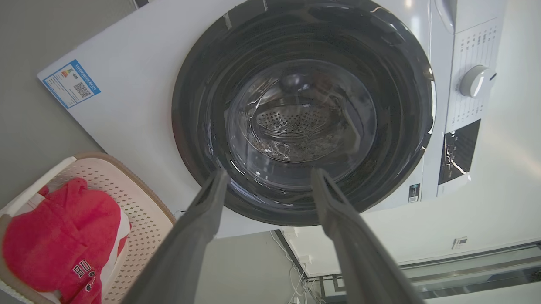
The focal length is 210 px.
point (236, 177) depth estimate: 18.3 inches.
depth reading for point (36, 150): 14.5 inches.
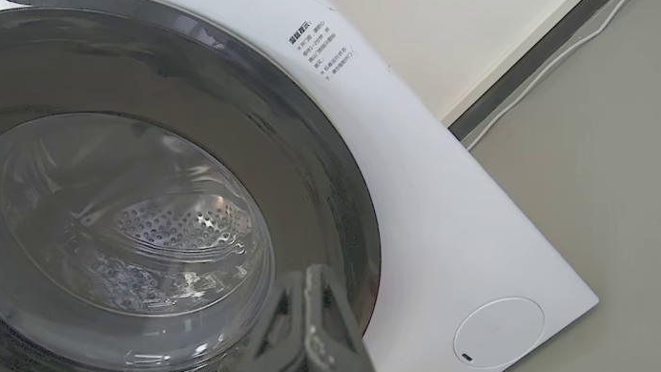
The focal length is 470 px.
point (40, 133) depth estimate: 13.6 inches.
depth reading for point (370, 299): 15.5 inches.
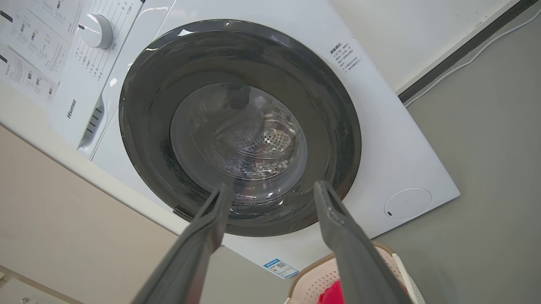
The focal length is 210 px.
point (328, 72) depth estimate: 11.3 inches.
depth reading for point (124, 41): 13.1 inches.
